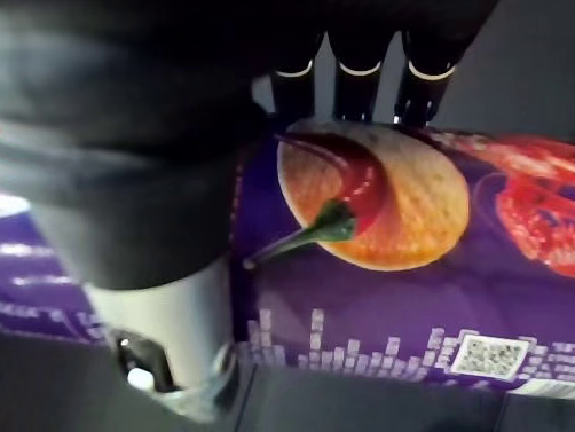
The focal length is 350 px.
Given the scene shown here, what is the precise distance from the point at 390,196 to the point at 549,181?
0.041m

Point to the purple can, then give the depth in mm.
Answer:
[457,264], 79 mm

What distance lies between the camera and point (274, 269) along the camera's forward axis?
0.265 feet

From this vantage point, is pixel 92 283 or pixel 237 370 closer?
pixel 92 283

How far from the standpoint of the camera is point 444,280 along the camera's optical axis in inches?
3.11

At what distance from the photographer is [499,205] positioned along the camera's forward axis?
0.268 feet

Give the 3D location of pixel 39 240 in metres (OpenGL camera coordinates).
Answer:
(-0.057, -0.005, -0.081)

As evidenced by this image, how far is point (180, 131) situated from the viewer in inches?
1.91

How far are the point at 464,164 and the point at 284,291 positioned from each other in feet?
0.183

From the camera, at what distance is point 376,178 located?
8.4cm

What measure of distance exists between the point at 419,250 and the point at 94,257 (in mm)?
66

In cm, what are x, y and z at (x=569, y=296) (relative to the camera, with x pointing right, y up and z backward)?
(6.4, -1.8, -7.7)

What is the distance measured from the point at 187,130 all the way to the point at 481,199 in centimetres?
7.0

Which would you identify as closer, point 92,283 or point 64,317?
point 92,283

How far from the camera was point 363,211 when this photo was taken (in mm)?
81

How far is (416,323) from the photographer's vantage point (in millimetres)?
81

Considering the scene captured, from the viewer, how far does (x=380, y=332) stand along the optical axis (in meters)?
0.082
